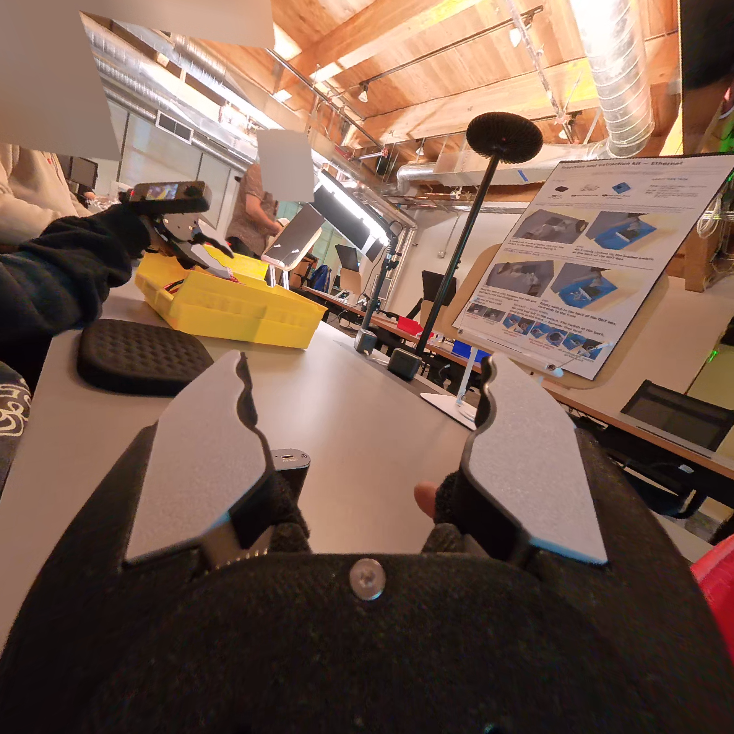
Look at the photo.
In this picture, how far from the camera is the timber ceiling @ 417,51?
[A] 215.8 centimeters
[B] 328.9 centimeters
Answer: B
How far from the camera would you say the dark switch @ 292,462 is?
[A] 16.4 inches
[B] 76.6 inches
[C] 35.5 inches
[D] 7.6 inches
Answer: D
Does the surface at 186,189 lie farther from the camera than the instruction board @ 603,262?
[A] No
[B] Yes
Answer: A
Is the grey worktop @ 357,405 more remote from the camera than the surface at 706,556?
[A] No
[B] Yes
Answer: B
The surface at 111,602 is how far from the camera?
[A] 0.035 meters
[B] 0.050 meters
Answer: B
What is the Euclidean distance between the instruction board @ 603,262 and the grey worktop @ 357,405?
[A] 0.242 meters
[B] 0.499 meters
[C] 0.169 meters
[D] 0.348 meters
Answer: B
